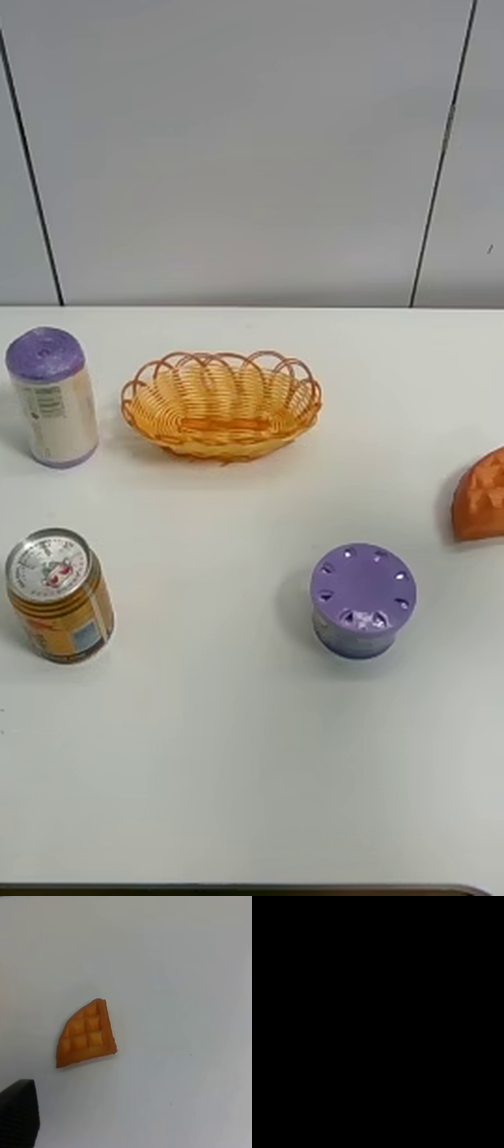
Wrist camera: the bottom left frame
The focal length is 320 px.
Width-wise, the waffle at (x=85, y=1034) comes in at 72 mm.
